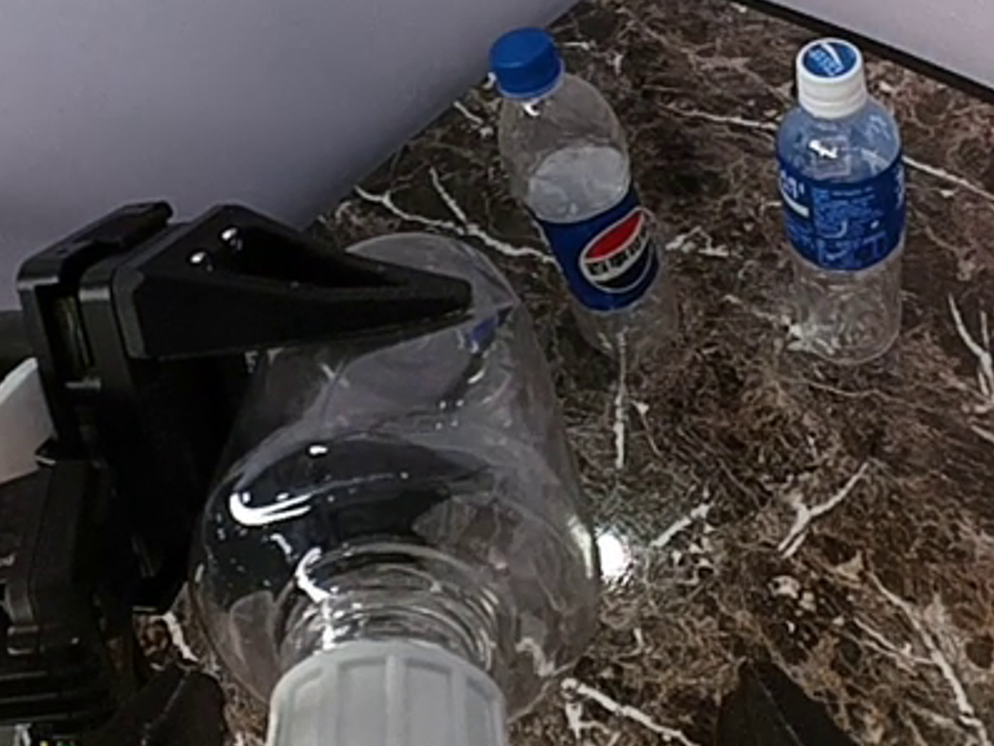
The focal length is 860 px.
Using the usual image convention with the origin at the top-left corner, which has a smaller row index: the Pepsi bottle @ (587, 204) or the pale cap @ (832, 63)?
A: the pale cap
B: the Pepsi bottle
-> A
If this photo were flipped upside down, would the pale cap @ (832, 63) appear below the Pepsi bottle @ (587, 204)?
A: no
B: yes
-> B
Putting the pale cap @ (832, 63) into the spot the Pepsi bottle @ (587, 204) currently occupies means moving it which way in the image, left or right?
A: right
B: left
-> B
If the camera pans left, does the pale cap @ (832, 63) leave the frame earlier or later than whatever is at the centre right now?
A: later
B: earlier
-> B
